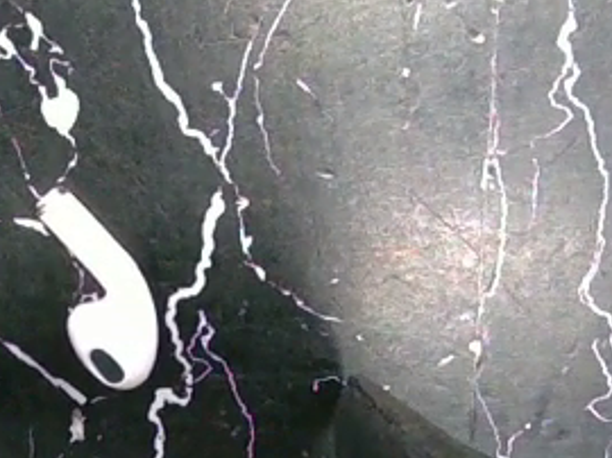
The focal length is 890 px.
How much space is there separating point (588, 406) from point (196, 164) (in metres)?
0.08

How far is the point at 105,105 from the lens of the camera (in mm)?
136

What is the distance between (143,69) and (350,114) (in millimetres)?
33

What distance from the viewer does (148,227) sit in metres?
0.14

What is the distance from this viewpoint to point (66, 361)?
0.15m

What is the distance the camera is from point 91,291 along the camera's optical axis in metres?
0.14

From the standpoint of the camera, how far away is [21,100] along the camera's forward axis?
13.4cm

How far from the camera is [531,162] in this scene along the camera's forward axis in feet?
0.49

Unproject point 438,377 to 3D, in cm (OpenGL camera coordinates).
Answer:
(2.2, -2.6, -15.7)

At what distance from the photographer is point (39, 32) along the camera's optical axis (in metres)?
0.13

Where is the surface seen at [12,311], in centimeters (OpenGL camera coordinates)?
(-4.8, -1.4, -14.2)

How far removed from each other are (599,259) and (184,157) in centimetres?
7.1

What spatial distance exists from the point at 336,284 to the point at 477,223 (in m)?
0.03

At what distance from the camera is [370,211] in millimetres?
148

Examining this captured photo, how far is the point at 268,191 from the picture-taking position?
0.473 feet

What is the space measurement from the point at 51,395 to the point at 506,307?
0.08m

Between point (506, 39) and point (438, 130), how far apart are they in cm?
1.7

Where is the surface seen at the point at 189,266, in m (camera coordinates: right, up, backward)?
(-0.019, -0.006, -0.145)

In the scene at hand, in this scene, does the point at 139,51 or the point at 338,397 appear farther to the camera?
the point at 338,397
